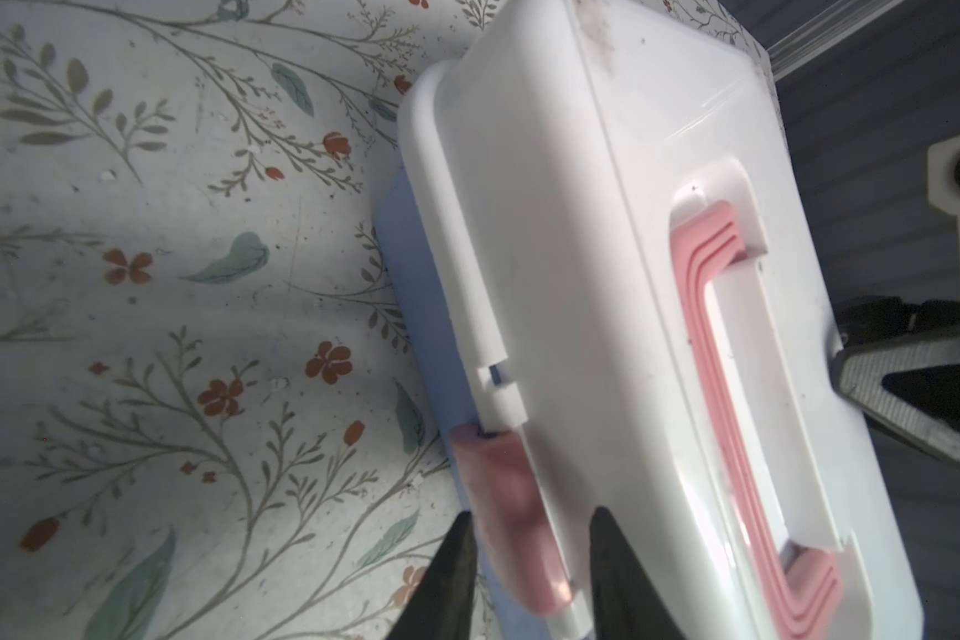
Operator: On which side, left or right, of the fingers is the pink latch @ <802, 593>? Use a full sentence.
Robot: To bring the tool in line with the pink latch @ <802, 593>, nudge it right.
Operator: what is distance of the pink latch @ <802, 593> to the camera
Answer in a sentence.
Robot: The distance from the camera to the pink latch @ <802, 593> comes out to 4.6 inches.
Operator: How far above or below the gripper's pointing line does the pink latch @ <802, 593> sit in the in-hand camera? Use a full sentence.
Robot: The gripper's vertical error to the pink latch @ <802, 593>, expressed in its own frame, is 1.4 inches down.
